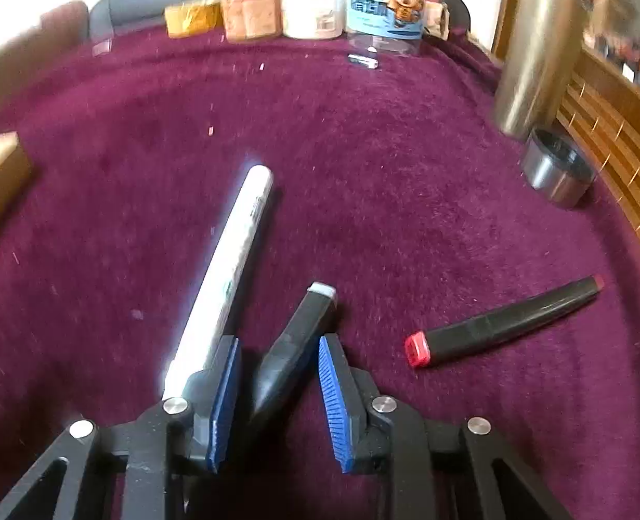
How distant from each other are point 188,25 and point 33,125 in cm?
30.5

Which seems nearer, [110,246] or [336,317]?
[336,317]

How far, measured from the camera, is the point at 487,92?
27.6 cm

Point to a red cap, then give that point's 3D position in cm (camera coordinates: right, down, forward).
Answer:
(417, 349), at (4.0, 3.6, 12.3)

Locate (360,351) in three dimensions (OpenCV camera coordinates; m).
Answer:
(0.018, 0.040, 0.136)

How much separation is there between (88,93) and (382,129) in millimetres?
400

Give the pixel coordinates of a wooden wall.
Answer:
(631, 170)

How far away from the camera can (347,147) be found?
21.8 centimetres

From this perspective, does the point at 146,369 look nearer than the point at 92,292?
Yes

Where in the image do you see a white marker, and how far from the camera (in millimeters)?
(223, 274), 136 millimeters

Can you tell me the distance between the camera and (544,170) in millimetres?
196

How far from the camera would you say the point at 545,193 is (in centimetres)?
20.0

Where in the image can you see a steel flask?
(536, 44)

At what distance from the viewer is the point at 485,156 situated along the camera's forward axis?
22.0 centimetres

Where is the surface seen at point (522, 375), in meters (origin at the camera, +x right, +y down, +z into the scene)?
(0.101, 0.055, 0.127)

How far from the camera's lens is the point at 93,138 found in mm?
241

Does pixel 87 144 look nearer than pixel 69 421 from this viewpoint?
No

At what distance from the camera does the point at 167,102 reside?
0.27 meters

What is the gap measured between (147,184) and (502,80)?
1.057 feet

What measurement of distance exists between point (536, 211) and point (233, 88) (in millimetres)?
287

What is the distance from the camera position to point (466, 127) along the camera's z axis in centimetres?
24.3
